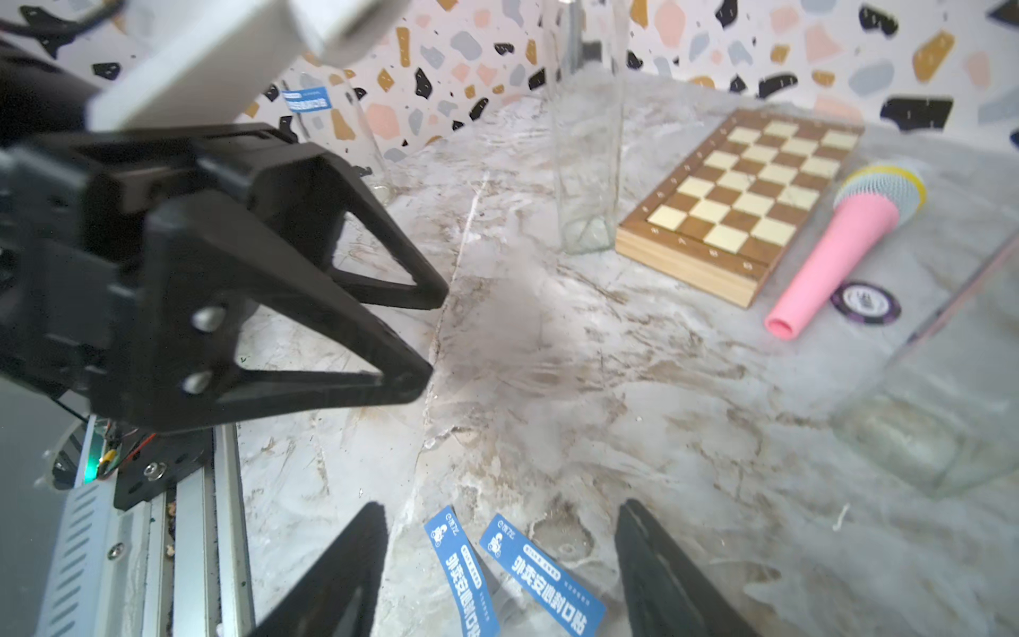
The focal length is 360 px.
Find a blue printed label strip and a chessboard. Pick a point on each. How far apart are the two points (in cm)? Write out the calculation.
Blue printed label strip: pixel (578, 611), depth ≈ 18.7 cm
Chessboard: pixel (713, 229), depth ≈ 30.2 cm
Gap across the image ≈ 25.4 cm
Depth gap = 30.2 - 18.7 = 11.5 cm
Total distance = sqrt(gap across the image^2 + depth gap^2) = sqrt(25.4^2 + 11.5^2) = 27.9 cm
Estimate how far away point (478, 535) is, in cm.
22.2
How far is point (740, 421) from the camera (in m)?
0.233
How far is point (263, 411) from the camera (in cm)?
11.1
